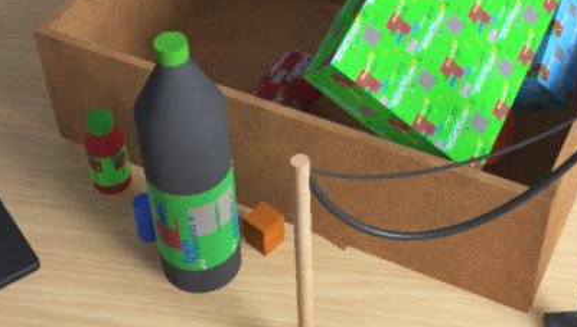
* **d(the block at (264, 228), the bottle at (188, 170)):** 17 cm
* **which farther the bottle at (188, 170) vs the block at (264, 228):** the block
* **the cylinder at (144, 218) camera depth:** 110 cm
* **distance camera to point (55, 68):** 116 cm
